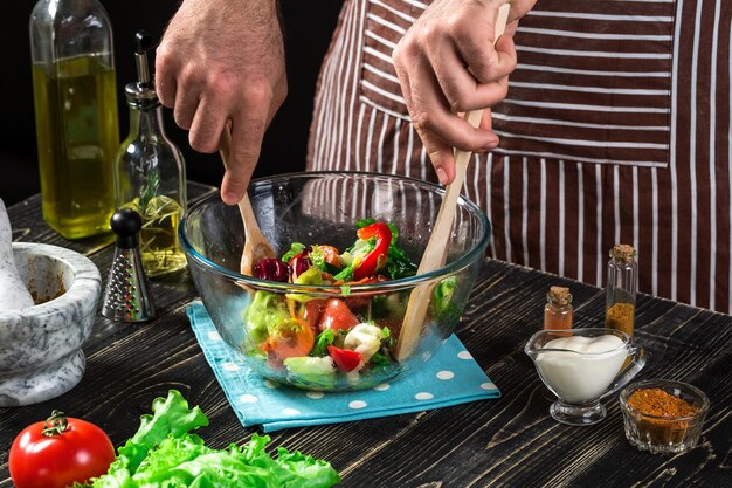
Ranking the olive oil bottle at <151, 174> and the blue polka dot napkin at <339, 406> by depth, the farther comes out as the olive oil bottle.
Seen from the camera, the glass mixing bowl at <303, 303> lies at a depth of 4.5 ft.
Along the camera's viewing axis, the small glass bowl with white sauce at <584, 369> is 4.5 ft out.
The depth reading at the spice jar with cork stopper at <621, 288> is 4.9 ft.
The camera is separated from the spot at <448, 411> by 4.6 ft.
